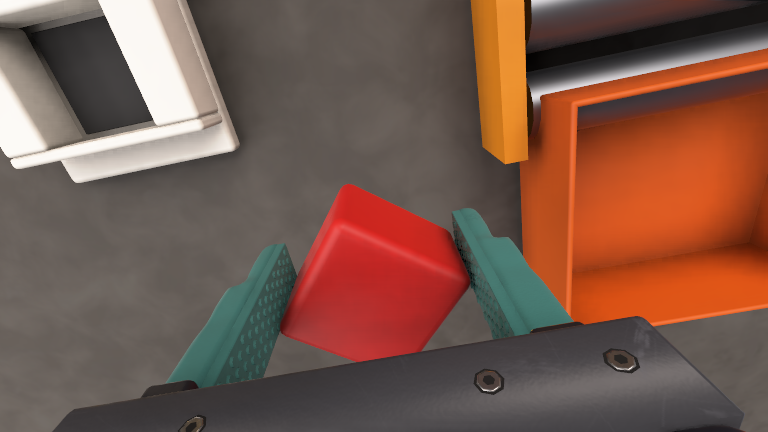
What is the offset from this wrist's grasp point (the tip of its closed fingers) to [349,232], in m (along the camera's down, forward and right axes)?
(-0.008, -0.047, -0.005)

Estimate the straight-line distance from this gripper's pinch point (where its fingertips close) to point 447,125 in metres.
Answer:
0.17

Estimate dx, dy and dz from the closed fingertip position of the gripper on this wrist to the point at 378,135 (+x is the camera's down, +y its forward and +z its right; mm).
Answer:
(-80, 131, 1)

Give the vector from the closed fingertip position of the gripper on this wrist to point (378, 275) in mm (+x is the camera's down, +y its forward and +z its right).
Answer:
(6, -41, 4)

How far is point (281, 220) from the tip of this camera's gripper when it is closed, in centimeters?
18.3

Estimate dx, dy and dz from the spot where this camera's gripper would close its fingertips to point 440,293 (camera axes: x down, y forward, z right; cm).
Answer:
(1.2, -3.8, 2.4)

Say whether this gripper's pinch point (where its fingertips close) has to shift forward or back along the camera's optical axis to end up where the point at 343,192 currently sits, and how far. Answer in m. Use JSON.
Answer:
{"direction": "back", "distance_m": 0.024}

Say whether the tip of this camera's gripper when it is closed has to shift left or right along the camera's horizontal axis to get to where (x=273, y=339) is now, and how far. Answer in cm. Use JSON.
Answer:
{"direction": "left", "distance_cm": 3.4}

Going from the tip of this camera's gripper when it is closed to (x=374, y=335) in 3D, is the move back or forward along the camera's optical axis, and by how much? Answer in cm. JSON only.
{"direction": "back", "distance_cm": 3.1}

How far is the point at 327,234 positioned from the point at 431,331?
0.169ft

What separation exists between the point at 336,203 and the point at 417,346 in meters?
0.06

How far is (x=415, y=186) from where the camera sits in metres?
0.30

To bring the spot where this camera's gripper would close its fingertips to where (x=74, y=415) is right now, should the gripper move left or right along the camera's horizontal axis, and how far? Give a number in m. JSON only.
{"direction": "left", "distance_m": 0.054}

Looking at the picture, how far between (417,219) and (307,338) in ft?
0.20

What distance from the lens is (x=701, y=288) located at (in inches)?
11.00

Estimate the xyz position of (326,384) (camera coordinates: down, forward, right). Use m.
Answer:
(0.030, 0.061, -0.010)

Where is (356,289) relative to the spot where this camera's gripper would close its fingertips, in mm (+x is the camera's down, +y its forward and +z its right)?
(11, -39, -4)

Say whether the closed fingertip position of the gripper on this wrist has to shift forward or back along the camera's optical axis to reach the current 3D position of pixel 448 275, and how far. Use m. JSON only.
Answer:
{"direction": "back", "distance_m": 0.040}

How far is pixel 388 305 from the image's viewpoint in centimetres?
11.6

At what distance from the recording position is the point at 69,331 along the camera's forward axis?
0.36 metres
